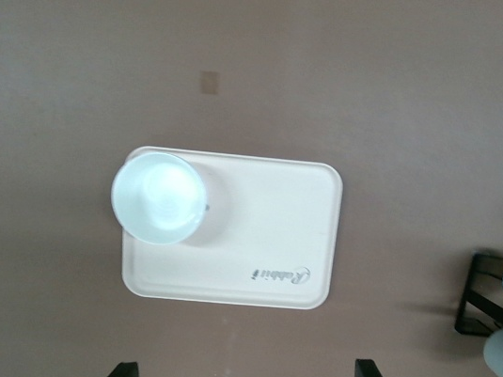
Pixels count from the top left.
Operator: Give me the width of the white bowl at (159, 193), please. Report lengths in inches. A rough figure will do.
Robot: It measures about 5 inches.
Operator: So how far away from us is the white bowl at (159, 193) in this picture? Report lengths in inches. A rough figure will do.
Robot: The camera is 20 inches from the white bowl at (159, 193).
